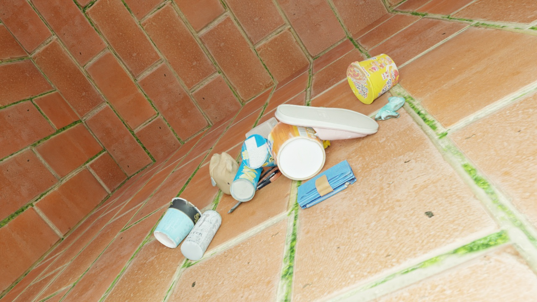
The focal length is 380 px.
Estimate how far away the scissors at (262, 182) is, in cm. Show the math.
Edges: (227, 212), (281, 172)
Real size parallel to the image plane ≈ 19.2 cm
Size in the image = √((281 - 227)² + (212 - 172)²) = 67 px
Depth = focal length × real size / size in the image = 380 × 19.2 / 67 = 108.9 cm
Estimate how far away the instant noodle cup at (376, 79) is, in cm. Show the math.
Edges: (352, 90), (392, 59)
Real size parallel to the image plane ≈ 15.8 cm
Size in the image = √((392 - 352)² + (90 - 59)²) = 51 px
Depth = focal length × real size / size in the image = 380 × 15.8 / 51 = 117.7 cm
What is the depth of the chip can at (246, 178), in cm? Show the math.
Edges: (249, 167), (238, 201)
Real size parallel to the image plane ≈ 10.4 cm
Size in the image = √((249 - 238)² + (201 - 167)²) = 36 px
Depth = focal length × real size / size in the image = 380 × 10.4 / 36 = 109.8 cm
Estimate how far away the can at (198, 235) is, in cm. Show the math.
Edges: (215, 210), (187, 258)
Real size parallel to the image plane ≈ 14.4 cm
Size in the image = √((215 - 187)² + (258 - 210)²) = 56 px
Depth = focal length × real size / size in the image = 380 × 14.4 / 56 = 97.7 cm
